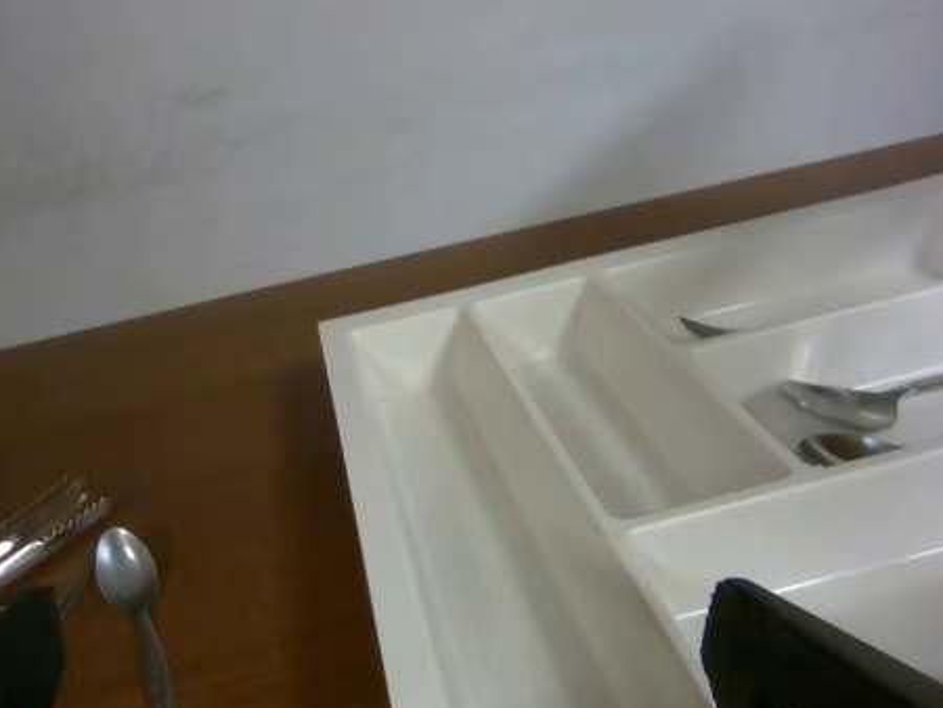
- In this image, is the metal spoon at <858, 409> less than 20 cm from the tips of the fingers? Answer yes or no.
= no
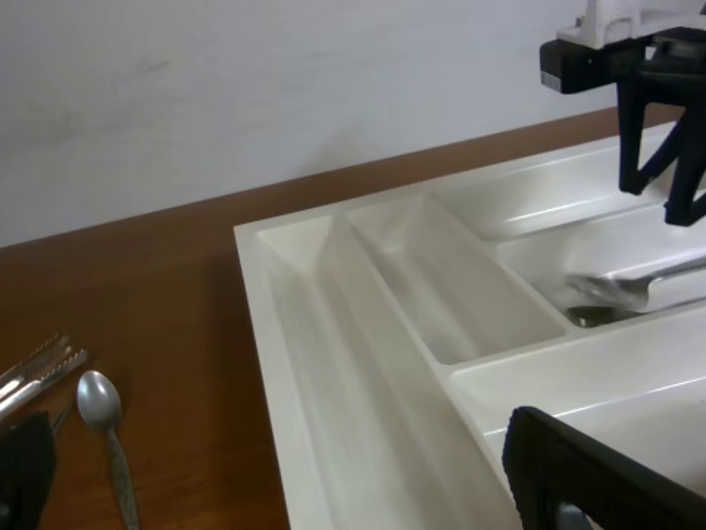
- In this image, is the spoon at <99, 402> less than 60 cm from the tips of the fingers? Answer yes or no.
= yes
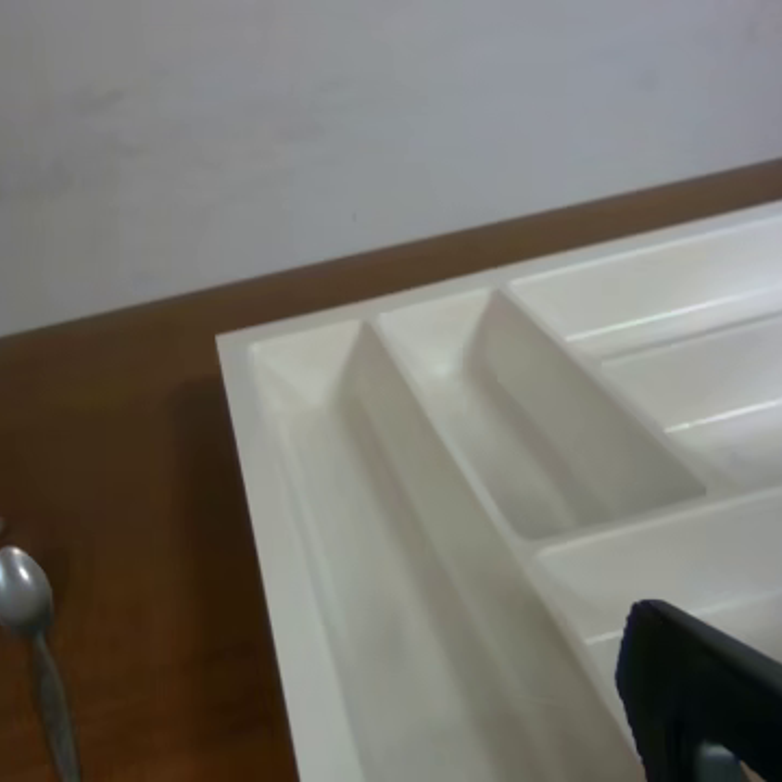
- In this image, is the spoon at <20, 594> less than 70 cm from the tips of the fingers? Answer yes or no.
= yes
